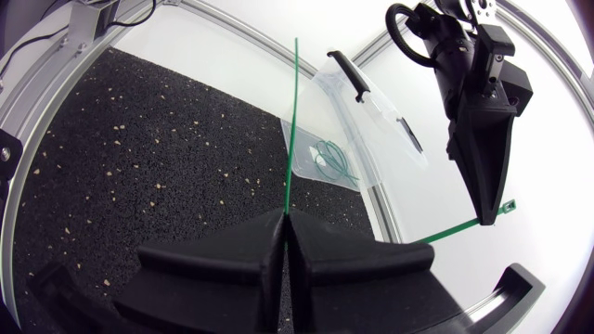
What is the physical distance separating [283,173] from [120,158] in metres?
0.24

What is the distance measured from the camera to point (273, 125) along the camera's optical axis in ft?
1.29

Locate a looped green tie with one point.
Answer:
(327, 160)

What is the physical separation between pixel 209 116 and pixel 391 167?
348 millimetres

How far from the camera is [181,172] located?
0.717ft

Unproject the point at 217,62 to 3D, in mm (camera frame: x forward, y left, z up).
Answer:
(401, 150, 201)

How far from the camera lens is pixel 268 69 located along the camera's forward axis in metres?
0.56

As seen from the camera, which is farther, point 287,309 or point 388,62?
point 388,62

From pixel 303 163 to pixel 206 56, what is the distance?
302 millimetres

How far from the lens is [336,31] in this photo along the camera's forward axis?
0.65 m

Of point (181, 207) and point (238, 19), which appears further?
point (238, 19)

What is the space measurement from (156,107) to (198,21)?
0.38 meters

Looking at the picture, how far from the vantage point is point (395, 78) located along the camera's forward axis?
2.078ft

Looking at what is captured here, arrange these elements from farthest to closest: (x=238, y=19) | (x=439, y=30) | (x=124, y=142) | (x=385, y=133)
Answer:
1. (x=238, y=19)
2. (x=385, y=133)
3. (x=124, y=142)
4. (x=439, y=30)

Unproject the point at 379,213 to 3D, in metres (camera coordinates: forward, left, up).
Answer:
(0.522, -0.247, -0.156)

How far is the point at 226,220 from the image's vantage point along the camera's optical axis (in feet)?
0.74

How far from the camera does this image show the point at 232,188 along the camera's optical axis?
0.840 feet

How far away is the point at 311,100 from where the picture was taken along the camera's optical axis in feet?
1.16
